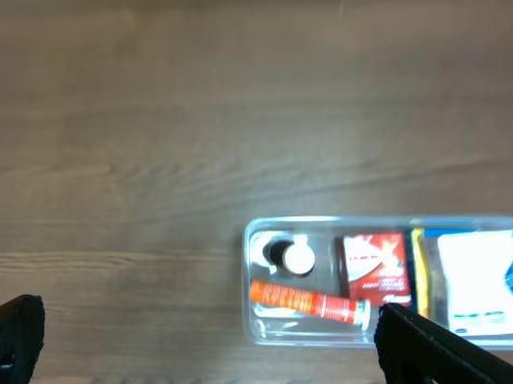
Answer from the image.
the container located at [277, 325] target offset from fingertips: Right by 8.8 centimeters / down by 27.8 centimeters / forward by 25.6 centimeters
